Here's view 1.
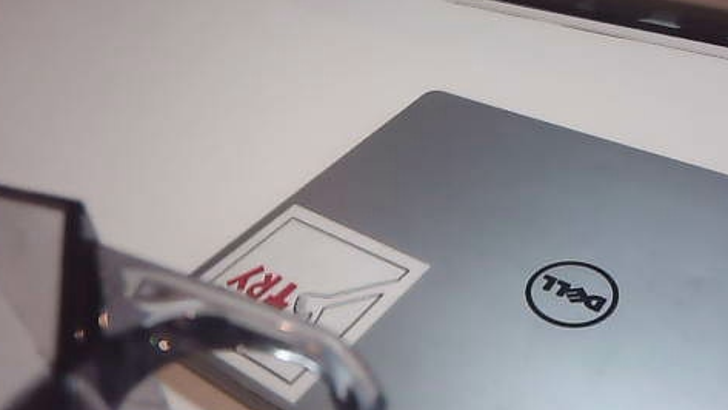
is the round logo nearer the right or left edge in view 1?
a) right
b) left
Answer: a)
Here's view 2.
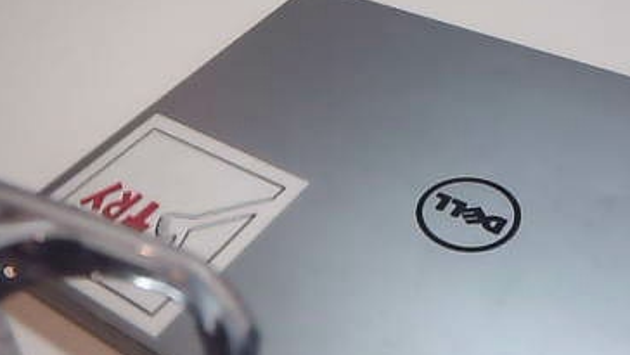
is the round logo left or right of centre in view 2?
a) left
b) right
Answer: b)
